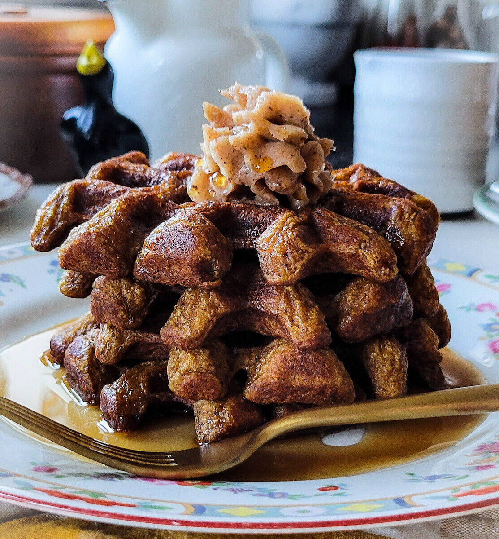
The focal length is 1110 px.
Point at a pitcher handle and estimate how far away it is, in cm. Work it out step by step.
Pixel: (273, 62)
Edges: (262, 32), (284, 91)
Size in pixels = √((284 − 262)² + (91 − 32)²) = 63 px
Real size ≈ 3.1 cm
Distance from the camera = focal length × real size ÷ size in pixels = 1110 × 3.1 ÷ 63 = 54.6 cm
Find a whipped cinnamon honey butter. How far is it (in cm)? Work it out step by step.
Pixel: (260, 151)
Edges: (201, 143), (325, 159)
Size in pixels = √((325 − 201)² + (159 − 143)²) = 125 px
Real size ≈ 3.9 cm
Distance from the camera = focal length × real size ÷ size in pixels = 1110 × 3.9 ÷ 125 = 34.6 cm
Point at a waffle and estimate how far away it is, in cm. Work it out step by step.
Pixel: (244, 278)
Edges: (34, 246), (431, 278)
Size in pixels = √((431 − 34)² + (278 − 246)²) = 398 px
Real size ≈ 12.5 cm
Distance from the camera = focal length × real size ÷ size in pixels = 1110 × 12.5 ÷ 398 = 34.9 cm
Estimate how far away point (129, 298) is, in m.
0.350
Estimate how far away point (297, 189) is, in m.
0.348
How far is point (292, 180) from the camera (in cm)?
34.5
